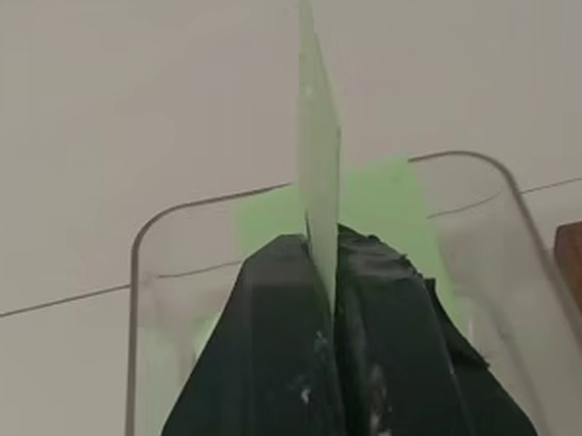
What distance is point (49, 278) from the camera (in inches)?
10.78

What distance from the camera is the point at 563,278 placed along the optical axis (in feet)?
0.755

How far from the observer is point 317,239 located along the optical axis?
8.9 centimetres

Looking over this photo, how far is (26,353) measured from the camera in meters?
0.251

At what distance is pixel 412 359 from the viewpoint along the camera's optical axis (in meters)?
0.067

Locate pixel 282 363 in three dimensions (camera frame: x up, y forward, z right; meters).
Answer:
(-0.013, 0.067, -0.001)

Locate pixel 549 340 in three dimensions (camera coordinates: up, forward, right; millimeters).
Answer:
(-34, 220, 73)

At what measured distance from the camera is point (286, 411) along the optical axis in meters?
0.063

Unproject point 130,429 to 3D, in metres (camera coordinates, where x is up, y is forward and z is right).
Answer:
(-0.061, 0.221, -0.047)

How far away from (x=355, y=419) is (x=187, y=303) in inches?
7.42

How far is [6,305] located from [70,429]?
0.064m

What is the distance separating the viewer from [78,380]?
0.238m

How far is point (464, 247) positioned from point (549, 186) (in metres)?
0.040

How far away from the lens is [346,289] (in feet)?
0.250

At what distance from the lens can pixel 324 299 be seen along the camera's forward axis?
77 millimetres
